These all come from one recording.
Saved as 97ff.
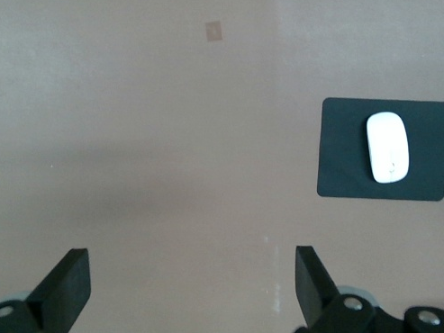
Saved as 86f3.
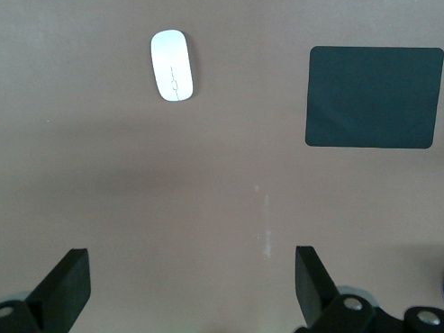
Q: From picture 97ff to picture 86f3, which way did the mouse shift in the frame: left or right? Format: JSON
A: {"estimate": "left"}
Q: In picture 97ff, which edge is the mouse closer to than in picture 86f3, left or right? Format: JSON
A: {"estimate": "right"}
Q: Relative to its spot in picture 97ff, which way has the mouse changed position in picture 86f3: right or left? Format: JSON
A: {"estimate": "left"}
